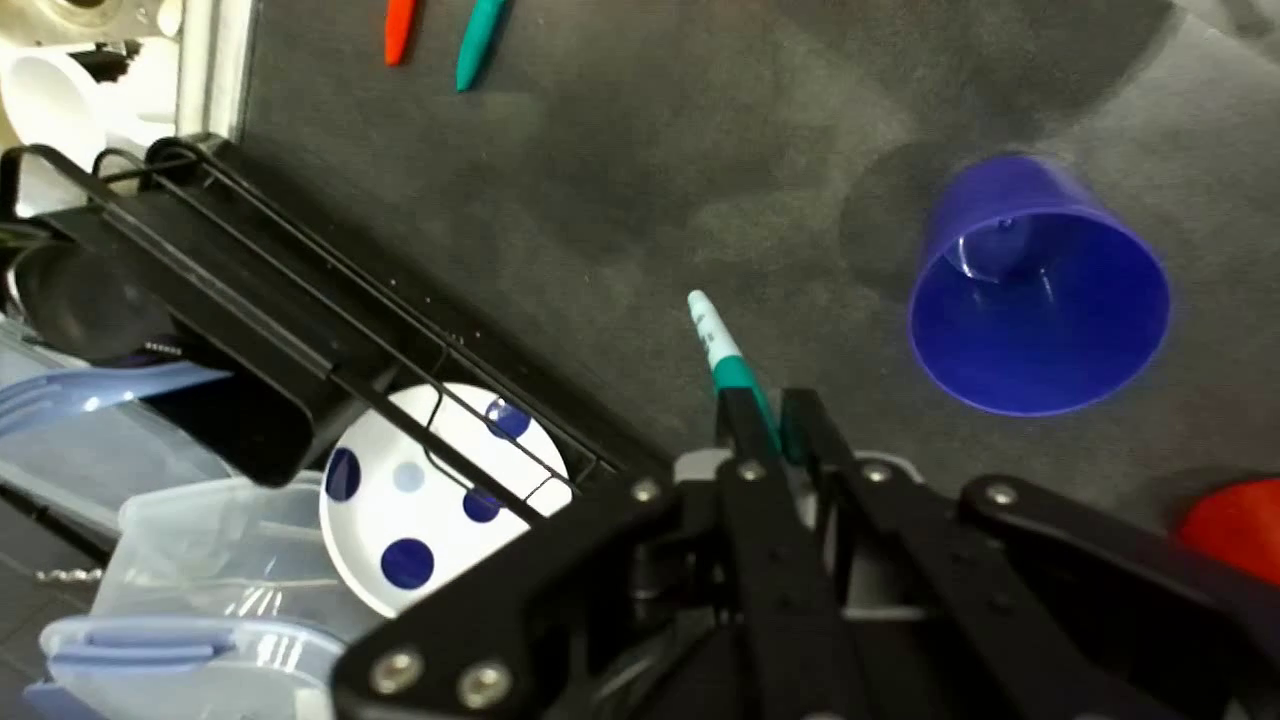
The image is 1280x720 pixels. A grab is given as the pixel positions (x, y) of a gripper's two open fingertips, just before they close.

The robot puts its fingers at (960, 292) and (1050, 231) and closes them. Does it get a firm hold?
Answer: No

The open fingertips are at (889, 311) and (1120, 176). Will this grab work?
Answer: Yes

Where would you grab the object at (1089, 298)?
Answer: [[901, 318], [1167, 251]]

